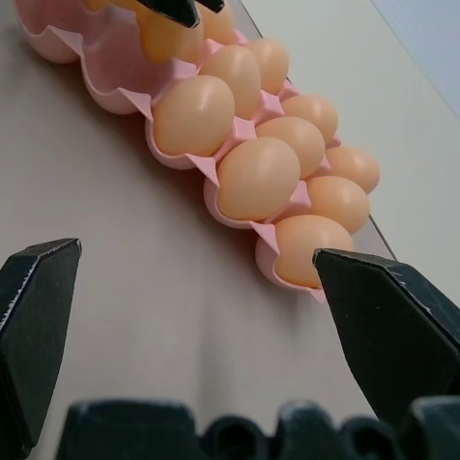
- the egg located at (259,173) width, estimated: 4 cm.
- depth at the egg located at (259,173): 18 cm.
